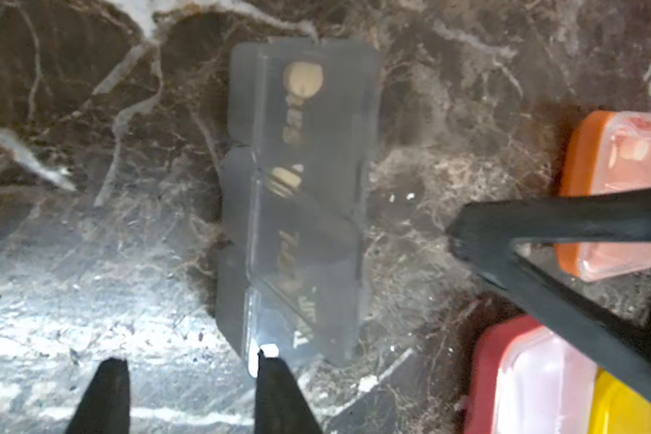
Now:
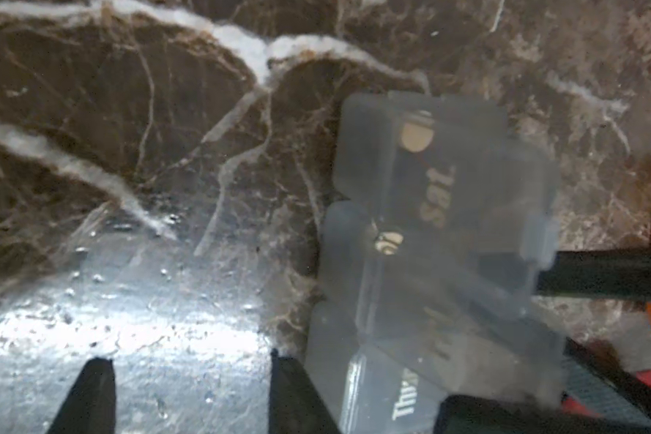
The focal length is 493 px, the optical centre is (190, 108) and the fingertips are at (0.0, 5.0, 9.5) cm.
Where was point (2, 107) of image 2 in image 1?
out of view
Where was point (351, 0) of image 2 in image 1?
out of view
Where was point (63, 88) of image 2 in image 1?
out of view
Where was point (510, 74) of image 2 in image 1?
[397, 23]
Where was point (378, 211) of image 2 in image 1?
[267, 150]
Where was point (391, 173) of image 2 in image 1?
[282, 118]
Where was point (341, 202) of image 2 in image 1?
[239, 149]
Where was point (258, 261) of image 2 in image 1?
[160, 209]
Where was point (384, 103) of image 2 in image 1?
[266, 48]
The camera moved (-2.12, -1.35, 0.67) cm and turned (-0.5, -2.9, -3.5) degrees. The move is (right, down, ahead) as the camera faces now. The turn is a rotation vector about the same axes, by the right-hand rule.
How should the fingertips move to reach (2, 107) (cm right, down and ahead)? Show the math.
Match in image 1: out of view, so can't triangulate
Estimated depth ≈ 10.3 cm
Right of the camera = (x − centre x) × depth ÷ focal length = (2 − 190) × 10.3 ÷ 493 = -3.9 cm
Down from the camera = (y − centre y) × depth ÷ focal length = (107 − 108) × 10.3 ÷ 493 = 0.0 cm
From the fingertips = (right, down, depth) − fingertips = (-3.9, 0.0, 10.3) − (0.0, 5.0, 9.5) = (-3.9, -5.0, 0.8) cm
Between the fingers? no
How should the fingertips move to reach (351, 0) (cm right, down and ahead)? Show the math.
Match in image 1: out of view, so can't triangulate
Estimated depth ≈ 12.9 cm
Right of the camera = (x − centre x) × depth ÷ focal length = (351 − 190) × 12.9 ÷ 493 = 4.2 cm
Down from the camera = (y − centre y) × depth ÷ focal length = (0 − 108) × 12.9 ÷ 493 = -2.8 cm
From the fingertips = (right, down, depth) − fingertips = (4.2, -2.8, 12.9) − (0.0, 5.0, 9.5) = (4.2, -7.8, 3.4) cm
Between the fingers? no
